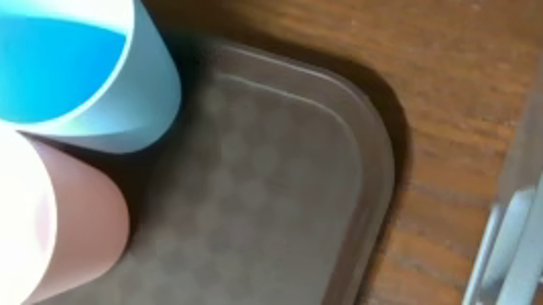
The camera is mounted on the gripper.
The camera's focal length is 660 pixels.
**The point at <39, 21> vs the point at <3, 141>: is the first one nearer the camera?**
No

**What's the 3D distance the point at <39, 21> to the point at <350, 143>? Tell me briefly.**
146 millimeters

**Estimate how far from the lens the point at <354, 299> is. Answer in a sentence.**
The depth is 295 millimeters.

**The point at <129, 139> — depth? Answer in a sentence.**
It's roughly 299 millimeters from the lens.

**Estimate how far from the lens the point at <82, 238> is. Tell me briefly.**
268 millimeters.

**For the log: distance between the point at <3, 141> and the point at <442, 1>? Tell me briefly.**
Approximately 197 millimeters.

